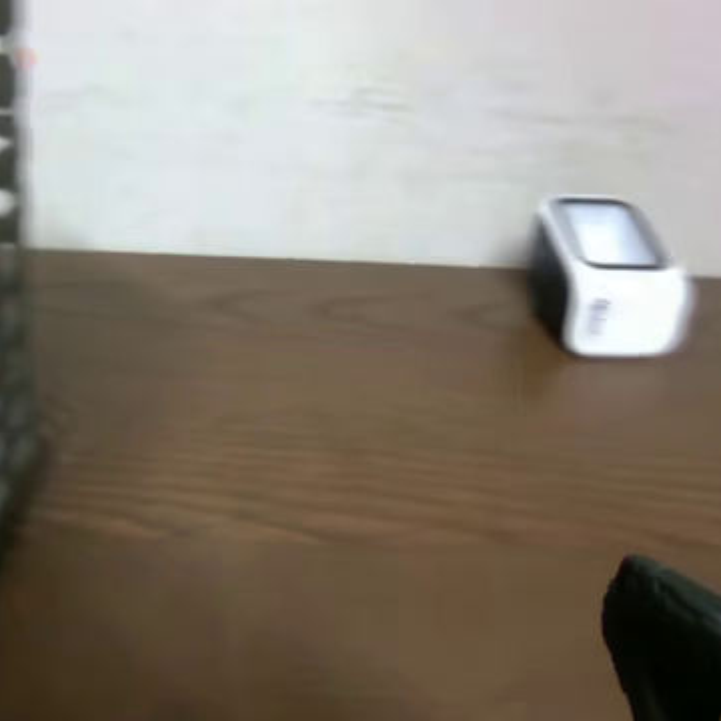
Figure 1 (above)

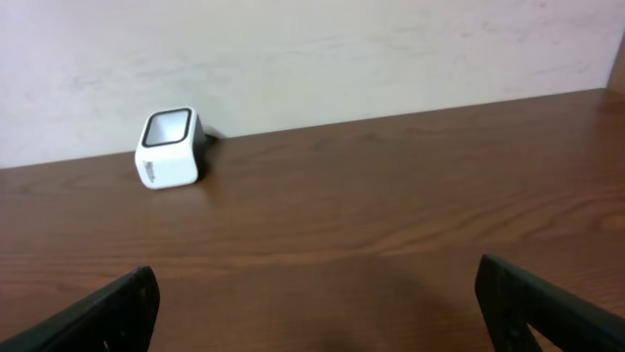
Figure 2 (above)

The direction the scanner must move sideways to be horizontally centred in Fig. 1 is left.
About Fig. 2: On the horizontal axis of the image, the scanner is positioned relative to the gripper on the left.
